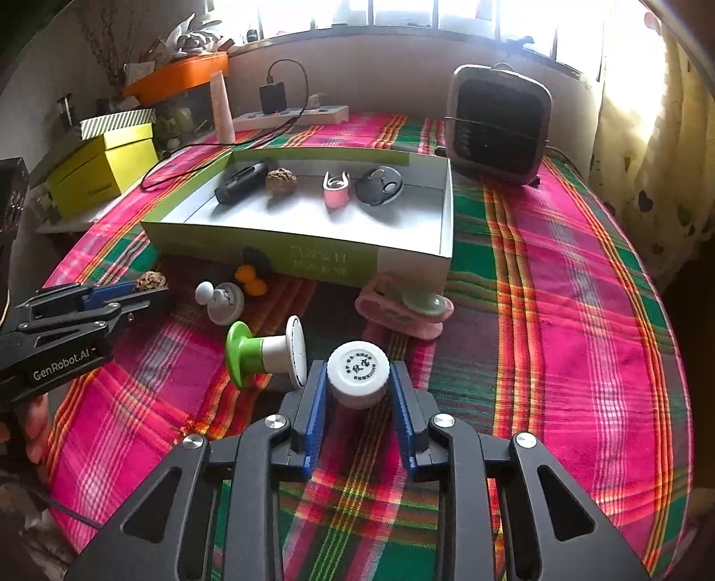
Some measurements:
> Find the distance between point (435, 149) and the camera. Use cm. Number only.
33.3
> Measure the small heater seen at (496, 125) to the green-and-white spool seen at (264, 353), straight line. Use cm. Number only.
30.0
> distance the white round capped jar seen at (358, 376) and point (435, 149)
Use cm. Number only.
34.8
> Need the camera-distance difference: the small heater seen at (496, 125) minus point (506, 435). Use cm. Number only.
11.4
